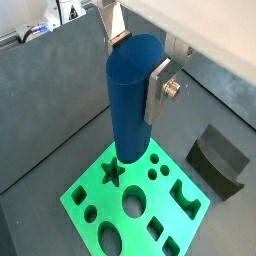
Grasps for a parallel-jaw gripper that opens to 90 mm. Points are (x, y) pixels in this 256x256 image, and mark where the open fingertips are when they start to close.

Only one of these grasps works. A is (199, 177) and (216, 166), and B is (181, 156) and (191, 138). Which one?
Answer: A

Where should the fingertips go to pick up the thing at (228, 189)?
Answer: [[199, 175], [208, 155]]

